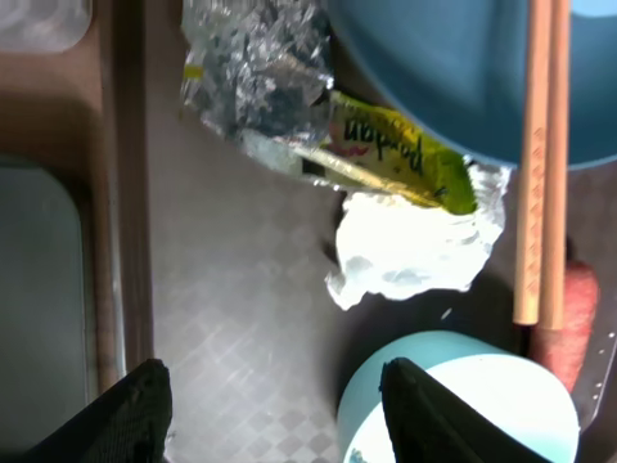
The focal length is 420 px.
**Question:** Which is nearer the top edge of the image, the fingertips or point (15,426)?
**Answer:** the fingertips

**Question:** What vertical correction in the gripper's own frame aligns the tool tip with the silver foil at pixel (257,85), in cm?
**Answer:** 5.1cm up

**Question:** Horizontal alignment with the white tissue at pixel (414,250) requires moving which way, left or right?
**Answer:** right

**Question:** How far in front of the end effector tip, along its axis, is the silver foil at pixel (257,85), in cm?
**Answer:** 11.0cm

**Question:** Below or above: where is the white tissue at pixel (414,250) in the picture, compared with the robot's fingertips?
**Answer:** above

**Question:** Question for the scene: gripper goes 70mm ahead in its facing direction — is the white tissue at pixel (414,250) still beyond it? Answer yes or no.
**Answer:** yes

